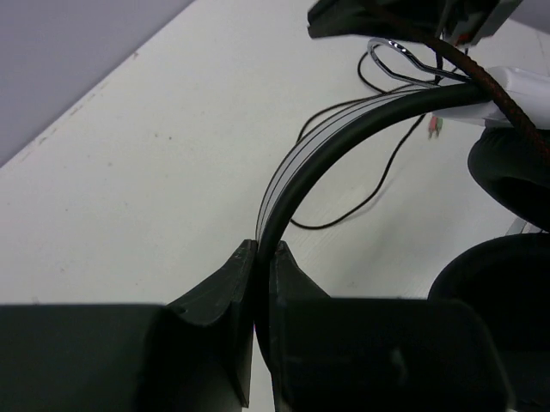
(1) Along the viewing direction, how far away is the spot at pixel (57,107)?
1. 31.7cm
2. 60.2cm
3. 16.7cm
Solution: 2
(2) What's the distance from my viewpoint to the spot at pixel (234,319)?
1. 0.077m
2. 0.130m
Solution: 1
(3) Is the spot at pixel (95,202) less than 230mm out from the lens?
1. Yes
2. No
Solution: 2
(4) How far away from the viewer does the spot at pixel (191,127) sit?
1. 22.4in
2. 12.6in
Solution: 1
